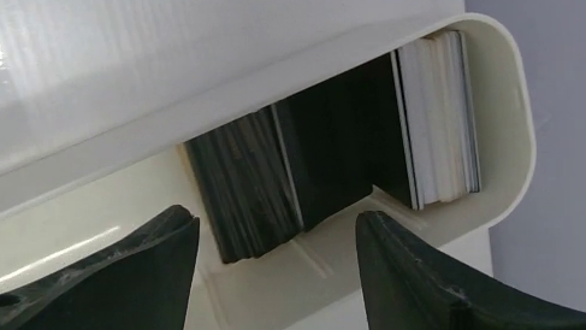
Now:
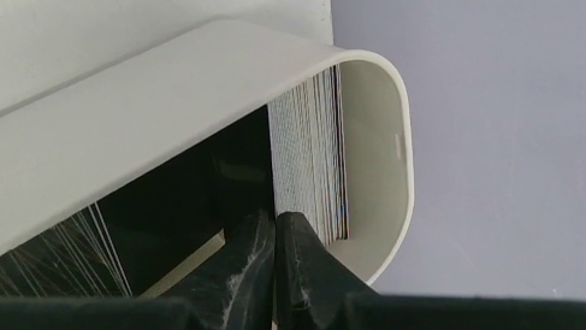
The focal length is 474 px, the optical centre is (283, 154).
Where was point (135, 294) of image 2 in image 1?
[306, 227]
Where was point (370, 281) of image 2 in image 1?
[497, 218]
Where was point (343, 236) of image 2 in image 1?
[476, 189]
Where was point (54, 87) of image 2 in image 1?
[263, 64]
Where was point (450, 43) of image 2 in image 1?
[576, 37]
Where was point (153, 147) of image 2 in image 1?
[329, 67]
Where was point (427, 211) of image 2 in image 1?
[571, 205]
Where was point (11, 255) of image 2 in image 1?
[229, 167]
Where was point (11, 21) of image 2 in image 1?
[243, 19]
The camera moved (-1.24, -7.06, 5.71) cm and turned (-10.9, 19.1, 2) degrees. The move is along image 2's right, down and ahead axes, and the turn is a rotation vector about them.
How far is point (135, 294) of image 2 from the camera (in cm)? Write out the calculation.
Same point in image 1: (306, 227)
Lens distortion: small
With the camera's turn undone = (306, 227) rotated by (10.9, -19.1, -2) degrees = (145, 138)
Disparity in y = 138 − 294 = -156 px
Pixels from centre = 138 − 154 = -16 px
Depth = (focal length × move down − pixels from centre × move ahead) / disparity = (474 × (-7.06) − (-16) × 5.71) / (-156) = (-3346.44 − (-91.36)) / (-156) = -3255.08 / (-156) = 20.9 cm
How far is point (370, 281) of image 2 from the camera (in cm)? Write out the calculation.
Same point in image 1: (497, 218)
Lens distortion: small
With the camera's turn undone = (497, 218) rotated by (10.9, -19.1, -2) degrees = (325, 121)
Disparity in y = 121 − 281 = -160 px
Pixels from centre = 121 − 154 = -33 px
Depth = (focal length × move down − pixels from centre × move ahead) / disparity = (474 × (-7.06) − (-33) × 5.71) / (-160) = (-3346.44 − (-188.43)) / (-160) = -3158.01 / (-160) = 19.7 cm
